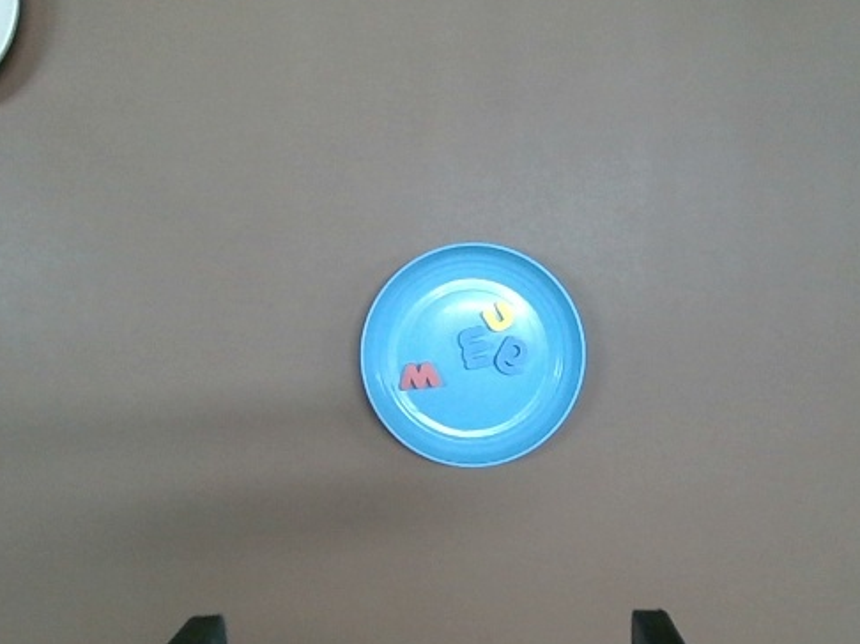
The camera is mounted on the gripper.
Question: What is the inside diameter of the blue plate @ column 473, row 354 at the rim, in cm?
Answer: 18

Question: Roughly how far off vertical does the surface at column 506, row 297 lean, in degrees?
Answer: 88

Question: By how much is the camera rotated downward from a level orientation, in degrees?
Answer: 88

